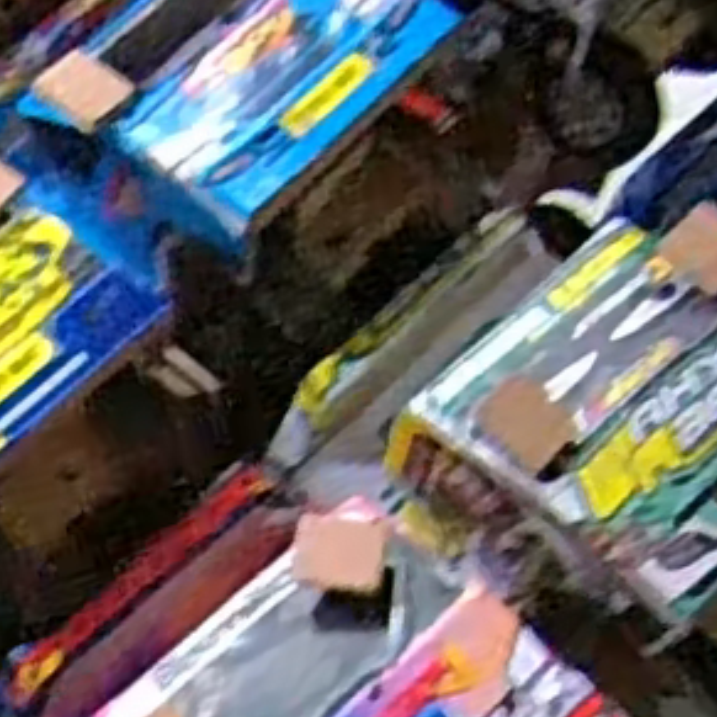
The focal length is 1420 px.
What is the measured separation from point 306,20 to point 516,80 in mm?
95

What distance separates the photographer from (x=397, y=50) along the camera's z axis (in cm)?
44.4

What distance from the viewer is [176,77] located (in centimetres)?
44.3

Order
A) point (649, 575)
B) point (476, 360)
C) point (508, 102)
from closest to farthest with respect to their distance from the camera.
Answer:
point (649, 575), point (476, 360), point (508, 102)

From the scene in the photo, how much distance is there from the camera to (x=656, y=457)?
1.307ft

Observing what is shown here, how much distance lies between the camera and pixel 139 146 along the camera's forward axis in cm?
42.7

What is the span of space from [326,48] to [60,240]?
0.341ft

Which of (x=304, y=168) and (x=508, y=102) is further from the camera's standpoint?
(x=508, y=102)

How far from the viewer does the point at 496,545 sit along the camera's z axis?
43.4 cm

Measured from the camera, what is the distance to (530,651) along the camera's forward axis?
1.214 ft

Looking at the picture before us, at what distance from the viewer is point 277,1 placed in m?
0.462

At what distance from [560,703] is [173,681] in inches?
4.00

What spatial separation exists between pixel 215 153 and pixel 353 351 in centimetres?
8.0

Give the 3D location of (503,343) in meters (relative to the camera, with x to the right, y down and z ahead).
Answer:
(0.042, -0.004, 0.425)

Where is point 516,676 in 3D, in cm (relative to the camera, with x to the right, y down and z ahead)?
(4.1, 8.2, 36.7)

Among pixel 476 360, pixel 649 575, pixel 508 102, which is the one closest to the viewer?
pixel 649 575

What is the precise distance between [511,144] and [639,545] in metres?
0.192

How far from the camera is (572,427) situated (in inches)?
15.69

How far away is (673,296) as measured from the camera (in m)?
0.430

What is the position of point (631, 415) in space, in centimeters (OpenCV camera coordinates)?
(7.6, 1.6, 40.3)

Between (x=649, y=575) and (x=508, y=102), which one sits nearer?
(x=649, y=575)

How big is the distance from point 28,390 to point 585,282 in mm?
170
